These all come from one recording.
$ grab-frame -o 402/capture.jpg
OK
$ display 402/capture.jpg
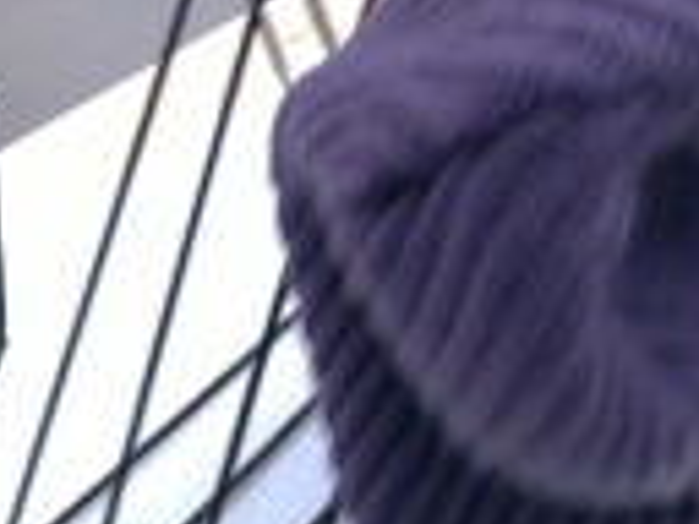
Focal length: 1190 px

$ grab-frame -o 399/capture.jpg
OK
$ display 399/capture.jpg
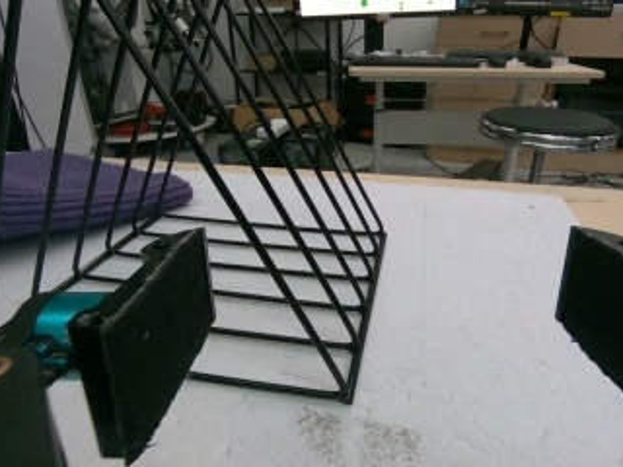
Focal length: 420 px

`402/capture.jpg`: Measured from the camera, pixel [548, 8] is 15.3 centimetres away.
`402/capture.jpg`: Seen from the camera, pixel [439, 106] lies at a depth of 15.6 centimetres.
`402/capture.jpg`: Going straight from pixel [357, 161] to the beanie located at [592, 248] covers 3.6 centimetres.
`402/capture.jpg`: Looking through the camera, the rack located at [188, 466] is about 40.1 centimetres away.
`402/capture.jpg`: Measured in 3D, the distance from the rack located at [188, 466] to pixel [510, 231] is 26.8 centimetres.
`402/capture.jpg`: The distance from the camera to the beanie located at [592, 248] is 15.2 centimetres.
